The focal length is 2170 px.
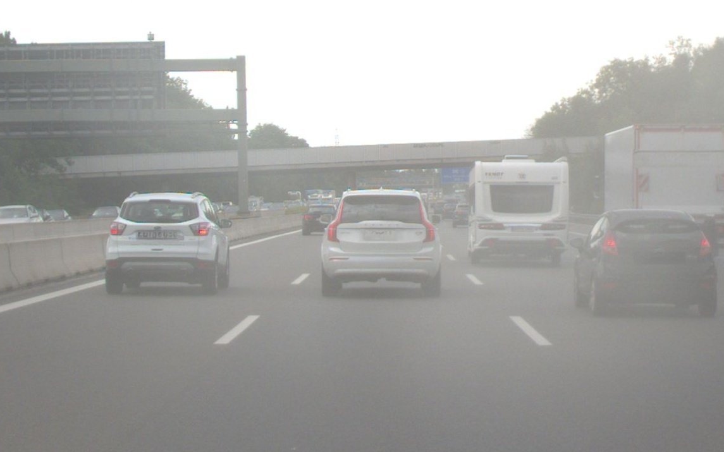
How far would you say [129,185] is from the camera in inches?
1332

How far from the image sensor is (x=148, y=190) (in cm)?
3381

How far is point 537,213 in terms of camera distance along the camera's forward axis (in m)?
50.8

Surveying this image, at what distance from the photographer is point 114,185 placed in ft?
111

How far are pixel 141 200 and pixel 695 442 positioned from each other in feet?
68.6

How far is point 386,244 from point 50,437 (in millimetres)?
19317

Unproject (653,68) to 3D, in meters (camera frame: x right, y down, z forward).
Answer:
(7.28, -3.90, 54.03)

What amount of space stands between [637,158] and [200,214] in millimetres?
22701

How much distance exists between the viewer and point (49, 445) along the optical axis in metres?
13.5

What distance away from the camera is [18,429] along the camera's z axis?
14.6 m

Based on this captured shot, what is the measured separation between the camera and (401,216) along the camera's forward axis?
109 feet

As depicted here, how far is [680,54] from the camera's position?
54.0m

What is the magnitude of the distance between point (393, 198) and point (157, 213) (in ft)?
12.1

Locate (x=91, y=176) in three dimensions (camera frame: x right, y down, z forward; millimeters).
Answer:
(-4171, -762, 33487)

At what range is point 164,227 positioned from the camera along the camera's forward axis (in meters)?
33.7

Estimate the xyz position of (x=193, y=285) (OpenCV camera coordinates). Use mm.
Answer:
(-2642, 921, 33944)
